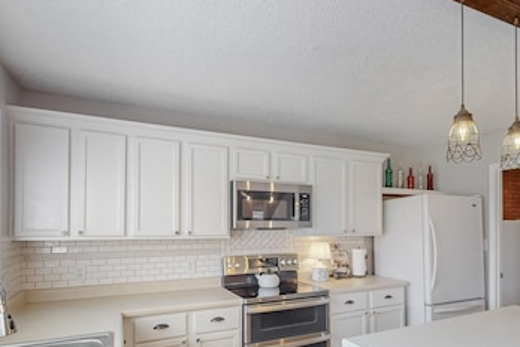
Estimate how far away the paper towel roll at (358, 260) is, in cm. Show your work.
Endpoints: (358, 247), (359, 277)
Physical size ≈ 30.4 cm
Apparent size = √((359 - 358)² + (277 - 247)²) = 30 px
Focal length ≈ 380 px
Distance from the camera = focal length · physical size / apparent size = 380 · 30.4 / 30 = 385.1 cm
